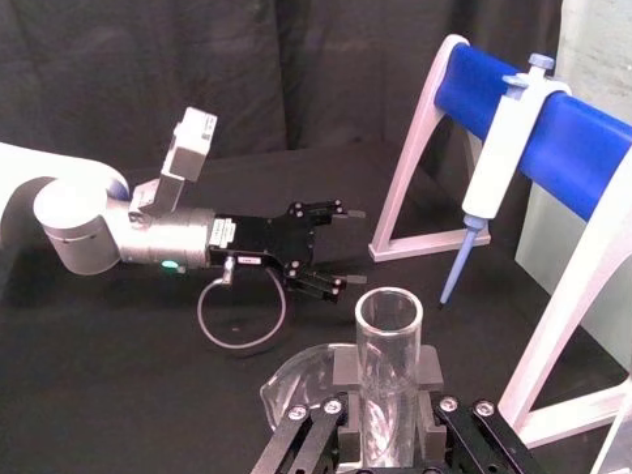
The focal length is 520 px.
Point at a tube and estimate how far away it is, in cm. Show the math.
Pixel: (389, 314)
Edge pixels: (359, 377), (417, 377)
Apparent size = 417 - 359 = 58 px
Actual size ≈ 1.6 cm
Distance = focal length × actual size / apparent size = 520 × 1.6 / 58 = 14.3 cm
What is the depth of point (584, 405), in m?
0.45
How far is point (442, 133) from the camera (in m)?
0.99
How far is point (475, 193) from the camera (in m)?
0.43
